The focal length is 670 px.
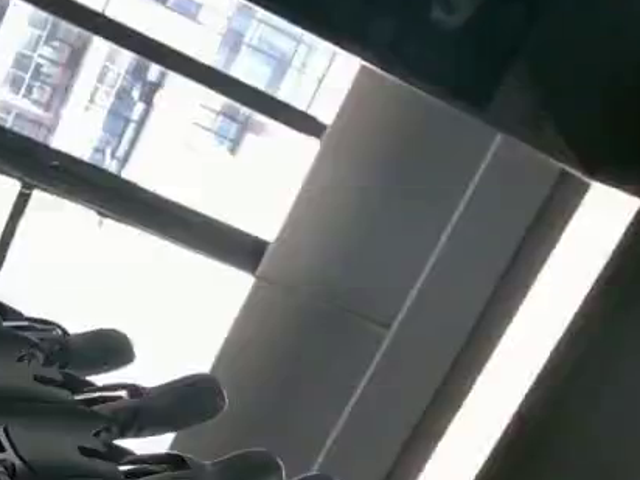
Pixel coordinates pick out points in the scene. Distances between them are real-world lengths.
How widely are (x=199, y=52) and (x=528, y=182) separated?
1.477 meters

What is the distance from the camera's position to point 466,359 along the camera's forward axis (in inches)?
114.45

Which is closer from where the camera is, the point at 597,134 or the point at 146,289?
the point at 597,134

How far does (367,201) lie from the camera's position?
8.895 ft

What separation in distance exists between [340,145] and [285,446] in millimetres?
1286

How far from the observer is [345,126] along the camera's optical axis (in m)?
2.625

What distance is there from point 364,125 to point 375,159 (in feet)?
0.456

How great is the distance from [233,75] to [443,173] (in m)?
1.021

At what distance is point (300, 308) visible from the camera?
9.041 ft

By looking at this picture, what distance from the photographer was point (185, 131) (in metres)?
3.016

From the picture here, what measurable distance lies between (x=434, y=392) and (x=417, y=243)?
2.158 feet

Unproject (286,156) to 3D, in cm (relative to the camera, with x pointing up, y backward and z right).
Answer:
(38.7, -314.0, -16.4)

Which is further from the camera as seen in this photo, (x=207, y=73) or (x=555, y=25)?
(x=207, y=73)

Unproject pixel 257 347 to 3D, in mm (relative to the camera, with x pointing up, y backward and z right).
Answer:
(-438, -2753, -263)

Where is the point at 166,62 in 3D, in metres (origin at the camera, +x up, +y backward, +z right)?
(0.791, -2.933, -0.681)

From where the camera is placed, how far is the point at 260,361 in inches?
109.07

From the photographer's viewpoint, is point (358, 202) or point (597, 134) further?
point (358, 202)

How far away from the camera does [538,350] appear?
1.933m

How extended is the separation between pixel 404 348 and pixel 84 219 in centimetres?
147.5

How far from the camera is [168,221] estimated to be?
2968 millimetres

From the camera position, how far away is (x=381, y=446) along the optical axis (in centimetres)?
298.0
